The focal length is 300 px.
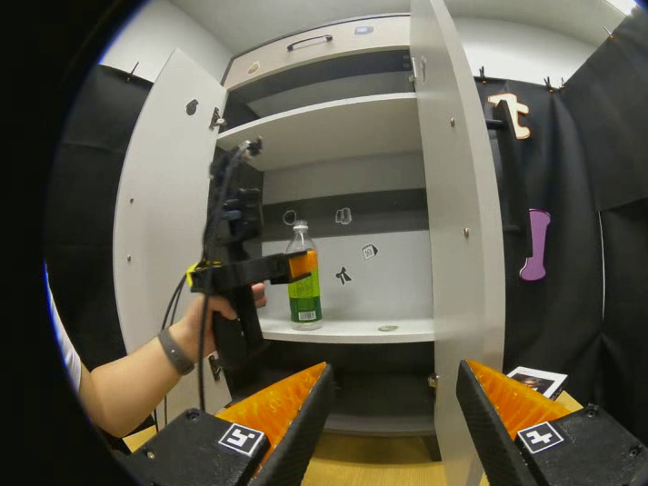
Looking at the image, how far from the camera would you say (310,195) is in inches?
31.61

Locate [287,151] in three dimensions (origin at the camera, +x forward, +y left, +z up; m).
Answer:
(0.706, 0.103, 0.265)

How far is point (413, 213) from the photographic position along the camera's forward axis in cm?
68.9

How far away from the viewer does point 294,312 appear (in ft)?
1.764

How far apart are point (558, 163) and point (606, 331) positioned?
94.6 centimetres

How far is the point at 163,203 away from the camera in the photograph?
50.5cm

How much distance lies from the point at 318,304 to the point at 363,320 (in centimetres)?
11.9

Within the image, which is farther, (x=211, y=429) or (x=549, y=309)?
(x=549, y=309)

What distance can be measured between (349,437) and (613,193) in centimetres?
149.0

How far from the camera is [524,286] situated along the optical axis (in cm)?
86.8

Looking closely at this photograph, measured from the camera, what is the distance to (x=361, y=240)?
0.737 m

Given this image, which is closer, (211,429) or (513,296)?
(211,429)

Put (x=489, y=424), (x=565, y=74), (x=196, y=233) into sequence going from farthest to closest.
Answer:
(x=565, y=74) → (x=196, y=233) → (x=489, y=424)

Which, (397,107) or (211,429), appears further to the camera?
(397,107)

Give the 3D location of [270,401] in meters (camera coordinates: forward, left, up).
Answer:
(0.106, 0.028, -0.077)

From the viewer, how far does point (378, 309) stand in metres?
0.704

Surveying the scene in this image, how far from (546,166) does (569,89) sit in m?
0.738

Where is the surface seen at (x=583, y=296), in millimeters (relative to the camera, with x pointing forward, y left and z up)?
(843, -1098, -259)

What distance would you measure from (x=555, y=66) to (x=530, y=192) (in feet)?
3.949

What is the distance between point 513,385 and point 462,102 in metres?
0.198

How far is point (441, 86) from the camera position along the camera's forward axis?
21.7cm

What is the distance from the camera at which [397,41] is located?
43.6cm

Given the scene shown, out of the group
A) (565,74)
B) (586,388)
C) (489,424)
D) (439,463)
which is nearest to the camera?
(489,424)
